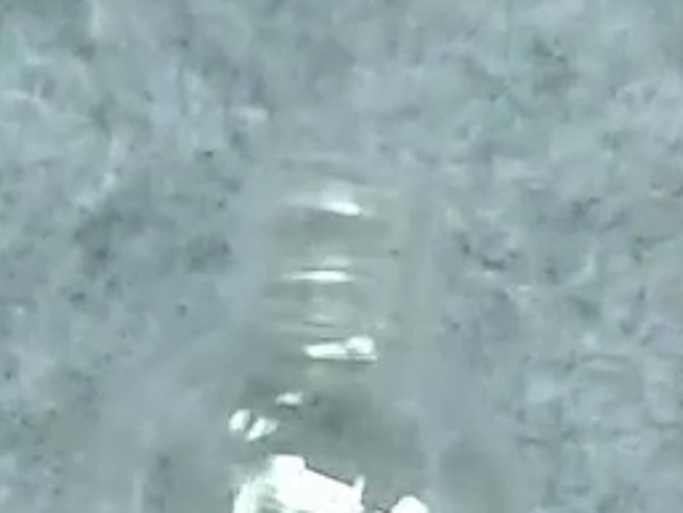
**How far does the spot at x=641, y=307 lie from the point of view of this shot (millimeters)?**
The depth is 136 millimeters.

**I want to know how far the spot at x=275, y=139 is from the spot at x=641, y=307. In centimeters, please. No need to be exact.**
Approximately 4 centimeters.

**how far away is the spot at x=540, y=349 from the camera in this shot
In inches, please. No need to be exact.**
5 inches from the camera.

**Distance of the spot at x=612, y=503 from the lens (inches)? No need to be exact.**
6 inches or so.

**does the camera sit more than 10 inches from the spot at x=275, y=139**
Nope

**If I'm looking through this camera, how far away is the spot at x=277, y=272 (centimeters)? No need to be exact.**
Looks like 13 centimeters.

